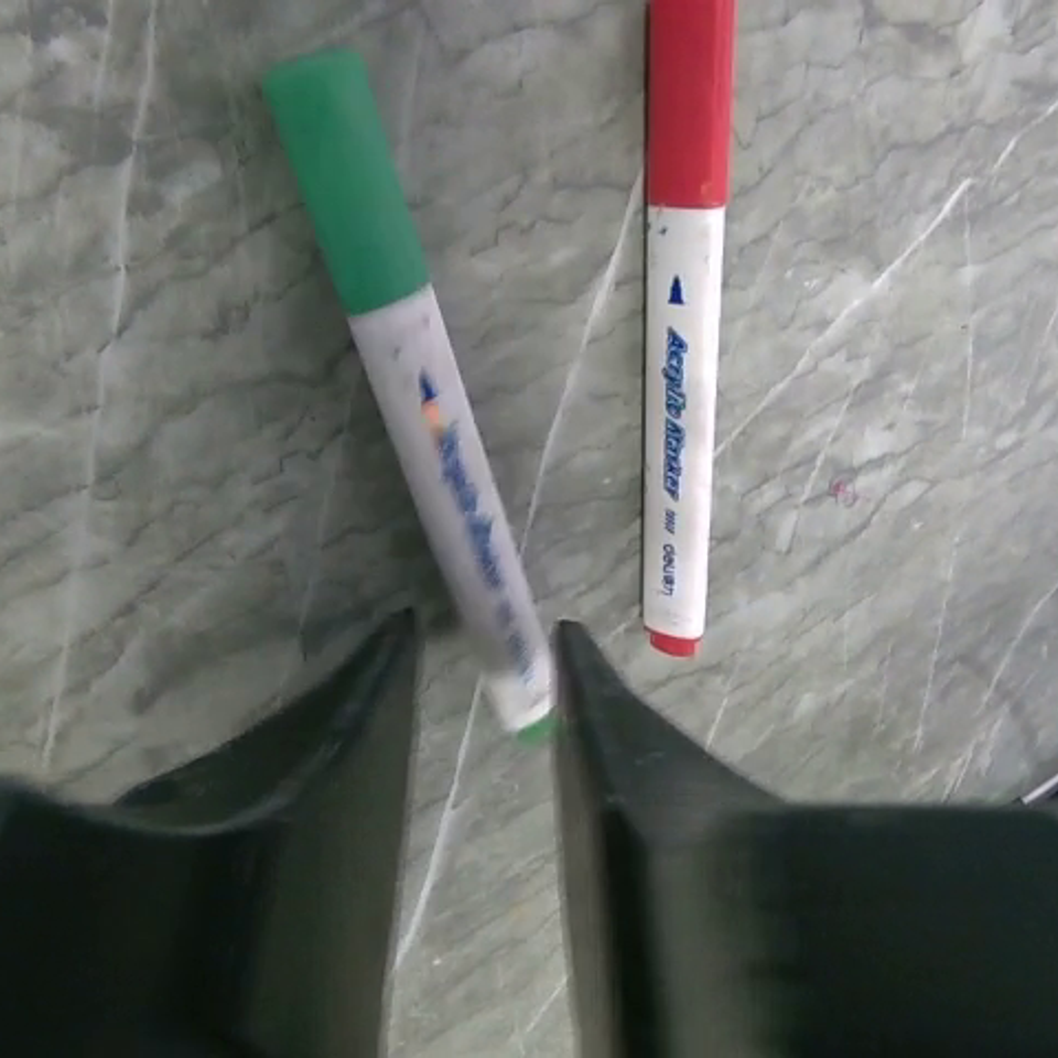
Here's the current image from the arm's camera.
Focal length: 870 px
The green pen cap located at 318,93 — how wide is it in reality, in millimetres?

12

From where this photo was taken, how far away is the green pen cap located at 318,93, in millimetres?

102

